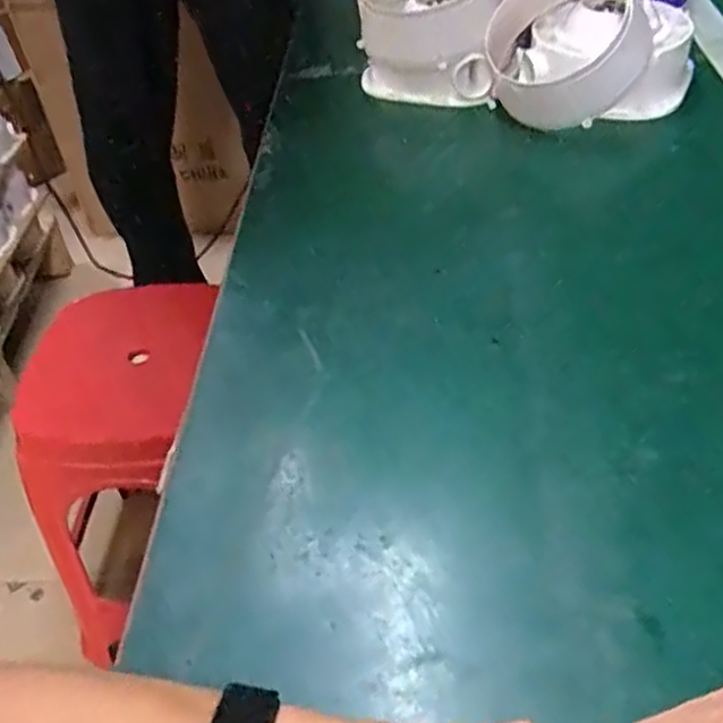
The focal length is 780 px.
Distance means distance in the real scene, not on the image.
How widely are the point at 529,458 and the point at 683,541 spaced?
0.080m

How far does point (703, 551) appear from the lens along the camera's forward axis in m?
0.351

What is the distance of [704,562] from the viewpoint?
0.347 meters

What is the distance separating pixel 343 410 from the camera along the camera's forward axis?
42.5cm

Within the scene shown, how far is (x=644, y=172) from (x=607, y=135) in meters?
0.055

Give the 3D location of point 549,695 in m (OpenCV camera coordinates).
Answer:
(0.074, 0.131, 0.313)

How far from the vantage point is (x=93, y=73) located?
1003 mm

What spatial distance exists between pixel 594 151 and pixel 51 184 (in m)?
1.533

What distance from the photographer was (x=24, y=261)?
1688 mm

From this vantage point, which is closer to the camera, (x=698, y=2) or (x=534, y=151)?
(x=534, y=151)

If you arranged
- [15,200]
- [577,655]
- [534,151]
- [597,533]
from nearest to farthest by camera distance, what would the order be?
1. [577,655]
2. [597,533]
3. [534,151]
4. [15,200]

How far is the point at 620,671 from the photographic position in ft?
1.039

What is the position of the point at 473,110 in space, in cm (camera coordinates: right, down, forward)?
(9.6, -21.6, 66.8)

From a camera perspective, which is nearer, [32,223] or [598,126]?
[598,126]

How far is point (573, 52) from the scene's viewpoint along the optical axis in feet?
2.120

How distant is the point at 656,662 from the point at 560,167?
0.383 metres

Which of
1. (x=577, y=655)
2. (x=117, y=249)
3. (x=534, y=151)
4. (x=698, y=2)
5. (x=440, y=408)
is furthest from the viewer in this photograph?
(x=117, y=249)

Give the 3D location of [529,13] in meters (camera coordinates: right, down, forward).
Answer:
(0.137, -0.284, 0.630)

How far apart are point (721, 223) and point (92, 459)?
2.265 feet

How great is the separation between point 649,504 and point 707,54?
49.9cm

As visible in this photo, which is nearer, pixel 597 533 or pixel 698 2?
pixel 597 533

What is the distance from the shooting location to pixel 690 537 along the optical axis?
35.7 centimetres

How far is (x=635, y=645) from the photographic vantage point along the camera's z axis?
1.063 ft
